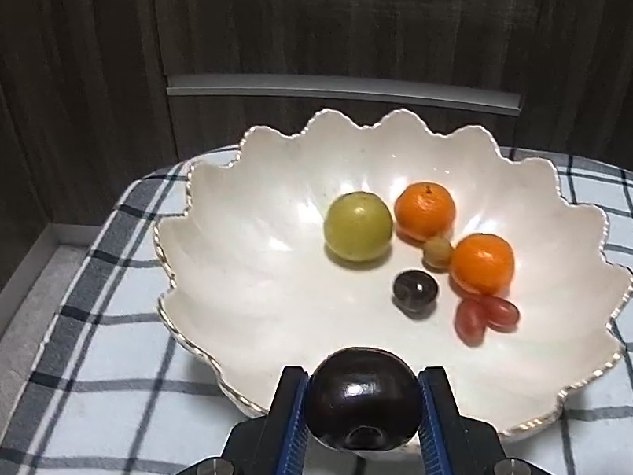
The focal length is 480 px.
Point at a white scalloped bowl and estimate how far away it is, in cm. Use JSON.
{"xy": [256, 300], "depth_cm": 30.8}
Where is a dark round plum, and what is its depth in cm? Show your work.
Position in the image: (361, 399)
Endpoints: (303, 399), (422, 399)
Size in the image = 422 - 303 = 119 px
Actual size ≈ 2.8 cm
Distance = focal length · actual size / size in the image = 480 · 2.8 / 119 = 11.3 cm
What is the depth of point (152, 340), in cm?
28.6
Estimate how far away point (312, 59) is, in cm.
70.0
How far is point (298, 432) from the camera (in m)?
0.100
